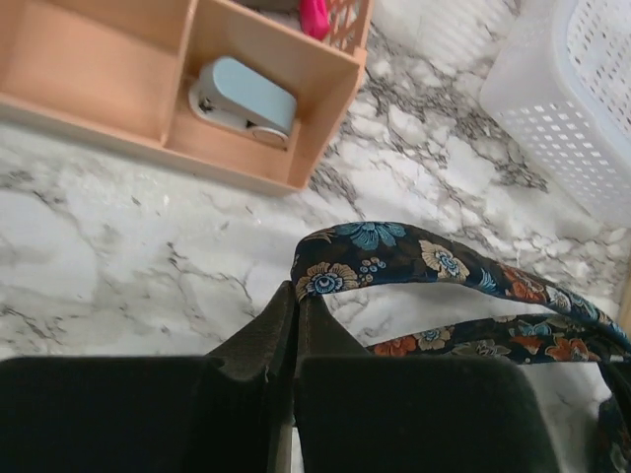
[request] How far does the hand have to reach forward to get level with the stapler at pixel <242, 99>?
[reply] 0.11 meters forward.
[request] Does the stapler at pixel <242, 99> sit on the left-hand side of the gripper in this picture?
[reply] yes
